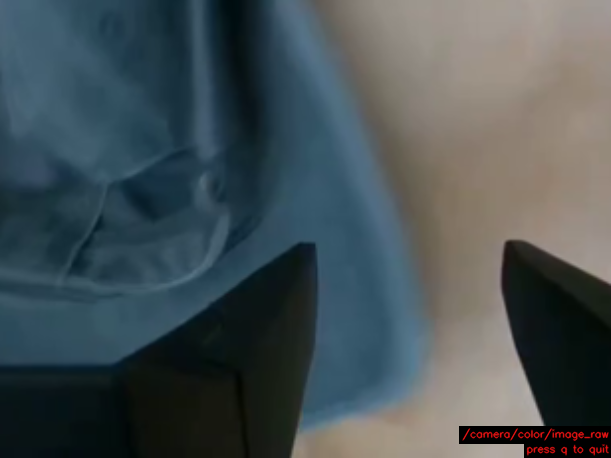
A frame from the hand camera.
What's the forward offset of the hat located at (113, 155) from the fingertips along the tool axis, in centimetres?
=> 6.9 centimeters
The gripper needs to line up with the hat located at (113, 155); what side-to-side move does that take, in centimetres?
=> left: 9.3 centimeters
